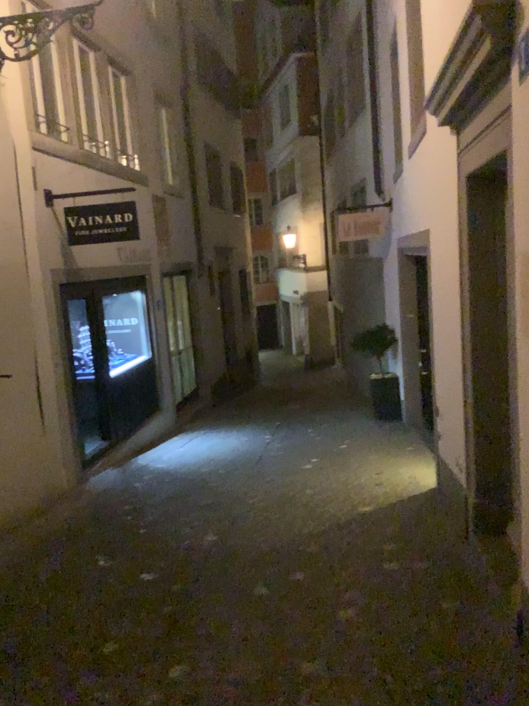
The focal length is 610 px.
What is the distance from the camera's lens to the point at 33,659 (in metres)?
2.94

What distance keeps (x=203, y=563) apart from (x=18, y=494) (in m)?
1.68

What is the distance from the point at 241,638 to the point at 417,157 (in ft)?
11.3

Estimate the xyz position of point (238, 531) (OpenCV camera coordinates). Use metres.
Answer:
(-0.20, 1.36, 4.66)

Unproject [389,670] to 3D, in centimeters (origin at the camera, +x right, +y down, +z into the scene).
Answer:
(54, 139, 269)

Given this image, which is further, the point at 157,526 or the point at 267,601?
the point at 157,526

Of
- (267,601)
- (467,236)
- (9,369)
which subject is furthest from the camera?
(9,369)

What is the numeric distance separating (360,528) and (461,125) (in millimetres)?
2857

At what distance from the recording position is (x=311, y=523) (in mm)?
4760

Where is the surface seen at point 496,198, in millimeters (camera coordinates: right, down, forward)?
(1376, -917, 3609)

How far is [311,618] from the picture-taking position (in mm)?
3219

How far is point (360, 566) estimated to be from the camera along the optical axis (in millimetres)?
3857

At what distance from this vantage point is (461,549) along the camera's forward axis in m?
3.97

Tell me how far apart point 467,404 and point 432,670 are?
1826 mm

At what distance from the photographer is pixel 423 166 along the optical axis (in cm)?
438

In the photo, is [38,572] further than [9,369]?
No

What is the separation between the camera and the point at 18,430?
15.8ft

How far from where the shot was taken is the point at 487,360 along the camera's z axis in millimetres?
3868

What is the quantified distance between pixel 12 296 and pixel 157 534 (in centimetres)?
216

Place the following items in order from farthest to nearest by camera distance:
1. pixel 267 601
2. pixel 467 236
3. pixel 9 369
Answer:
pixel 9 369
pixel 467 236
pixel 267 601

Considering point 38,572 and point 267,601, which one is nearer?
point 267,601

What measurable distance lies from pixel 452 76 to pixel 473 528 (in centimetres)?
287

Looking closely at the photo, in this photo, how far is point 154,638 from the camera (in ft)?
10.2
